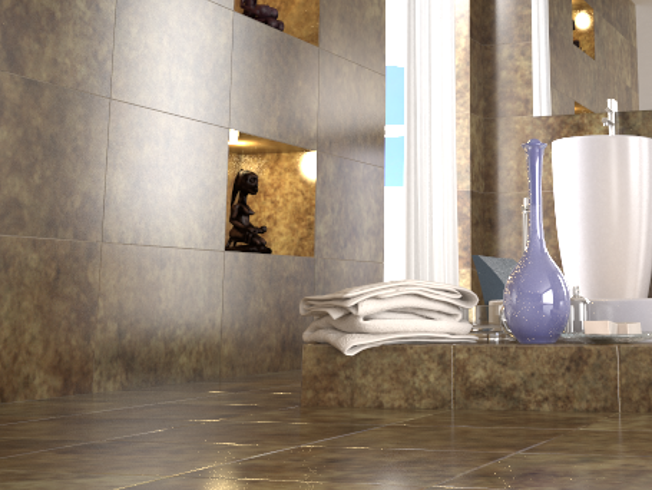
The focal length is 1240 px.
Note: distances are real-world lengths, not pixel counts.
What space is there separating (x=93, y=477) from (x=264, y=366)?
2.32 metres

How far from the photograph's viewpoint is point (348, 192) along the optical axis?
177 inches

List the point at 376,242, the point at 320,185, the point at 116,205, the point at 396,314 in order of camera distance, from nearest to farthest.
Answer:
the point at 396,314 < the point at 116,205 < the point at 320,185 < the point at 376,242

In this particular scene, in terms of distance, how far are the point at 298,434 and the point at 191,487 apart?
58 centimetres

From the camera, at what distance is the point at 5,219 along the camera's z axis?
2861 millimetres

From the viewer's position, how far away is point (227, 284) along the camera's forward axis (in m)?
3.72

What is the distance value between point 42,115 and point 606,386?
4.71ft

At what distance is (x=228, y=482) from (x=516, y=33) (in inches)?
180

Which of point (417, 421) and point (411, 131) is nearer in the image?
point (417, 421)

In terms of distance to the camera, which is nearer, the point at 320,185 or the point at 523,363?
the point at 523,363

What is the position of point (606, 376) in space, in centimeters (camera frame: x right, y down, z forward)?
(53, 25, 238)

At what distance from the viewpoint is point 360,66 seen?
4.58 meters

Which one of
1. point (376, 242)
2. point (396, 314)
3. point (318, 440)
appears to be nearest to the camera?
point (318, 440)

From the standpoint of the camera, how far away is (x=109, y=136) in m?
3.20

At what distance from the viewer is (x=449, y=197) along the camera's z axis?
528 centimetres

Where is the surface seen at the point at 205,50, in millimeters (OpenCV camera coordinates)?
(-347, -559, 3600)

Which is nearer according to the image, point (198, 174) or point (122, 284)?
point (122, 284)

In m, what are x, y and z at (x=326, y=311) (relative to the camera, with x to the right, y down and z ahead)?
(0.00, 0.13, 2.62)

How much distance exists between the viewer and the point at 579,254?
17.2 feet

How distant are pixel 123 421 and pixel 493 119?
149 inches

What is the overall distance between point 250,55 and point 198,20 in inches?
12.0

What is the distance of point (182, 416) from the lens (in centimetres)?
247

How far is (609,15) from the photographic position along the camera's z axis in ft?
18.4
